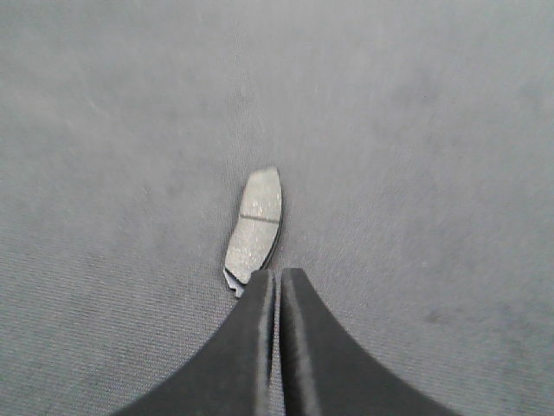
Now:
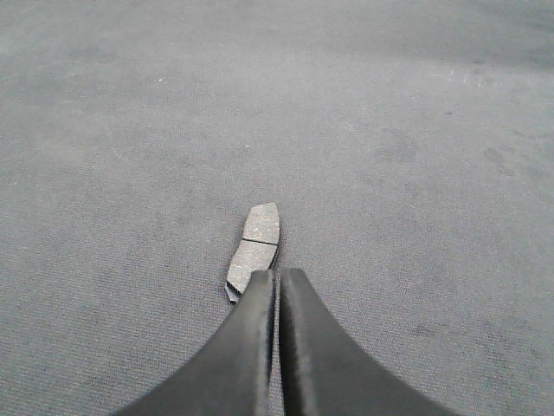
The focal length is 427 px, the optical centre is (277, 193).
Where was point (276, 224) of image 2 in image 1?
[278, 197]
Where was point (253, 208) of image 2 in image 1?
[251, 176]
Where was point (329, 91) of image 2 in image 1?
[339, 11]
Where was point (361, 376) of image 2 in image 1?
on the gripper
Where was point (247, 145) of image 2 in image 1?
[242, 89]
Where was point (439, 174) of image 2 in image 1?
[464, 123]
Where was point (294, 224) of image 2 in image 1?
[298, 191]
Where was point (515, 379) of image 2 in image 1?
[531, 369]
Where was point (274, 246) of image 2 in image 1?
[276, 224]
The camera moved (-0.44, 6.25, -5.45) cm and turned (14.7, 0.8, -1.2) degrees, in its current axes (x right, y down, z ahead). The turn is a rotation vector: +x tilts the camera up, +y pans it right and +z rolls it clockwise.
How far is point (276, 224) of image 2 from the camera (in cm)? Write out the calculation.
In image 1: (278, 197)
Lens distortion: small
Without the rotation = (278, 197) rotated by (-14.7, -0.8, 1.2) degrees = (271, 309)
Shift in y = 309 − 224 = 85 px
Pixels from centre = 309 − 193 = 116 px
Depth = (focal length × move down − pixels from centre × move ahead) ÷ shift = (427 × 6.25 − 116 × (-5.45)) ÷ 85 = (2668.75 − (-632.2)) ÷ 85 = 3300.95 ÷ 85 = 38.8 cm
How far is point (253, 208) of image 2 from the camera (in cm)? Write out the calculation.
In image 1: (251, 176)
Lens distortion: small
Without the rotation = (251, 176) rotated by (-14.7, -0.8, 1.2) degrees = (244, 286)
Shift in y = 286 − 208 = 78 px
Pixels from centre = 286 − 193 = 93 px
Depth = (focal length × move down − pixels from centre × move ahead) ÷ shift = (427 × 6.25 − 93 × (-5.45)) ÷ 78 = (2668.75 − (-506.85)) ÷ 78 = 3175.6 ÷ 78 = 40.7 cm
